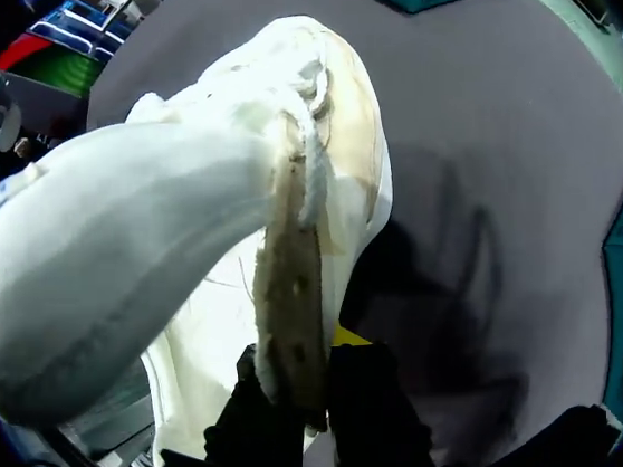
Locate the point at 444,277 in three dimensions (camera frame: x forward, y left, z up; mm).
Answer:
(167, -108, -36)

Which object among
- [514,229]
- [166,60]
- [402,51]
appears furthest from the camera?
[166,60]

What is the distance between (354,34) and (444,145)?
0.524 feet

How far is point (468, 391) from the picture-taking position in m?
0.15

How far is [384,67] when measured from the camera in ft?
0.59

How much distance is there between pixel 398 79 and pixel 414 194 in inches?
4.45

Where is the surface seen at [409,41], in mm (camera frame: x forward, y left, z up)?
(171, -101, 201)

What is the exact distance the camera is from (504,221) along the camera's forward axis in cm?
15.1

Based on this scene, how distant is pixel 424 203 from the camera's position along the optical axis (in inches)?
6.81

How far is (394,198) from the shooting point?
0.590 ft

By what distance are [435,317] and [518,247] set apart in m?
0.10

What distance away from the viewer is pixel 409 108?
0.574ft

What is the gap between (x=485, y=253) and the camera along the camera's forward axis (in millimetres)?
157

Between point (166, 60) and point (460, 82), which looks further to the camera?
point (166, 60)

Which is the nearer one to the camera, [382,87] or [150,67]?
[382,87]

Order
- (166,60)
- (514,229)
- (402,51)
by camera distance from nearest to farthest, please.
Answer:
(514,229) → (402,51) → (166,60)

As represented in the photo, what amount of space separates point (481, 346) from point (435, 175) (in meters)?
0.16

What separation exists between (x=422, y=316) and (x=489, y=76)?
24.7 centimetres

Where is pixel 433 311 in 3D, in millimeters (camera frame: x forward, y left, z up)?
(169, -101, -64)

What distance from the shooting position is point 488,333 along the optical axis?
0.500 ft

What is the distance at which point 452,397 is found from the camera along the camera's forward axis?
15.8 centimetres

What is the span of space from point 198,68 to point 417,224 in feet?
1.12

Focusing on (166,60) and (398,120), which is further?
(166,60)
